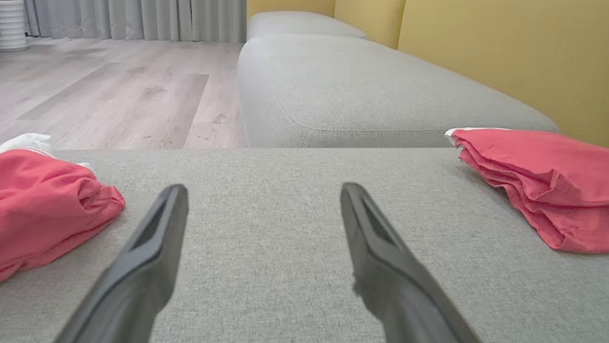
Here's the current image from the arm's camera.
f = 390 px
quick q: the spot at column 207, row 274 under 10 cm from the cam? nope
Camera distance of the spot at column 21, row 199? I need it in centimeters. 20.0 cm
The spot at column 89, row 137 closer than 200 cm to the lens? yep
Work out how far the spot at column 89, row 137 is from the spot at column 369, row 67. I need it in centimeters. 102.0 cm
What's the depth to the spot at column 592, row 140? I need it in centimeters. 77.3 cm
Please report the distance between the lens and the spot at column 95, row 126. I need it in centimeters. 143.7 cm
